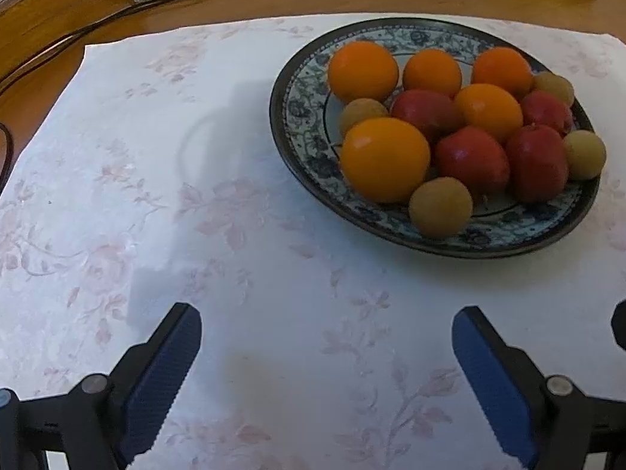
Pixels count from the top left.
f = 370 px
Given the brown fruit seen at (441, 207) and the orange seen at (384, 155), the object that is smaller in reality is the brown fruit.
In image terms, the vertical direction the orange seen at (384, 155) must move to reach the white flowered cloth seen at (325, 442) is down.
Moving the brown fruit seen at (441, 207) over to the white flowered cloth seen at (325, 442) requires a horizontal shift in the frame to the left.
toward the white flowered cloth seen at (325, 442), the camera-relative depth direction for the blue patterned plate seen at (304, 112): closer
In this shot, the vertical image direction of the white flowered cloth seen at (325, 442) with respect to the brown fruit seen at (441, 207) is down.
